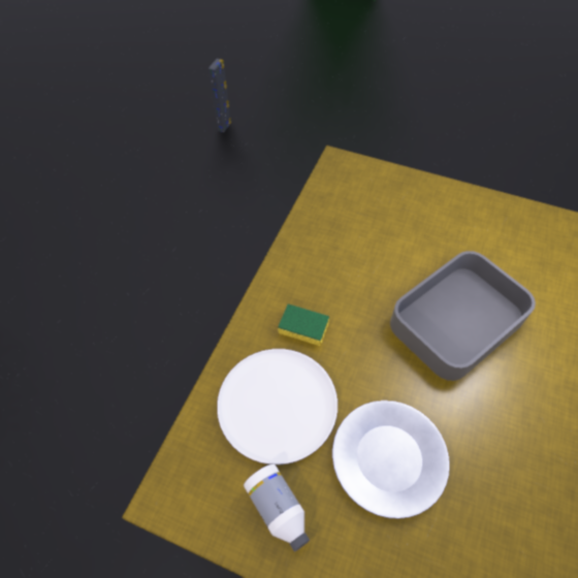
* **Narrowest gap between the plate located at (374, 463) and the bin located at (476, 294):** 3.7 inches
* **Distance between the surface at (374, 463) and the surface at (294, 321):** 12.3 inches
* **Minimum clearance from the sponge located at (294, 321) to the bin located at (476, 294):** 5.1 inches
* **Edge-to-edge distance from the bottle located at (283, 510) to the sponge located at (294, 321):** 10.3 inches
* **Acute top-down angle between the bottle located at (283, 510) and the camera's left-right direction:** 57°
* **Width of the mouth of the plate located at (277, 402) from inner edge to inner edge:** 8.6 inches
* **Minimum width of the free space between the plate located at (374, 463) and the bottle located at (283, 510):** 3.2 inches
